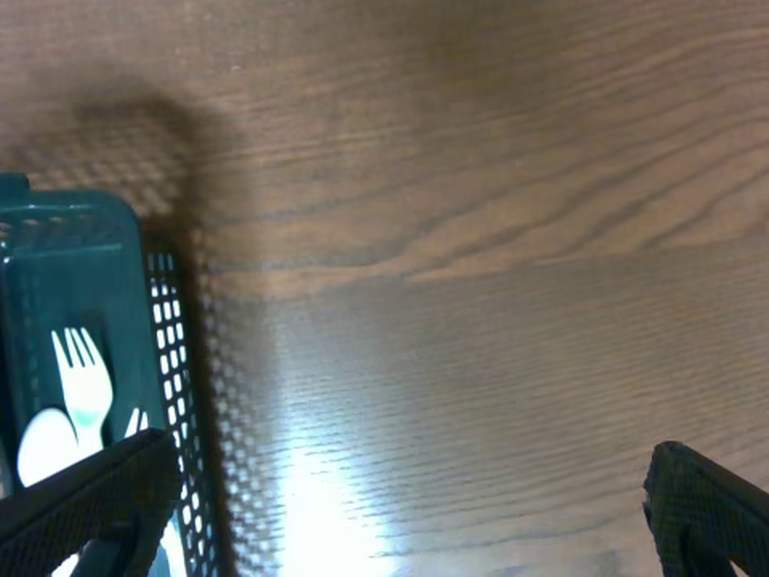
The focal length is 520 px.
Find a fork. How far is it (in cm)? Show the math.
Location: (84, 369)
Edges: (65, 395), (110, 386)
Size in the image = √((110 - 65)² + (395 - 386)²) = 46 px
Real size ≈ 2.5 cm
Distance = focal length · real size / size in the image = 520 · 2.5 / 46 = 28.3 cm
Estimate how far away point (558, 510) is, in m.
0.314
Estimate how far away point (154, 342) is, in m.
0.219
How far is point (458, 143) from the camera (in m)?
0.302
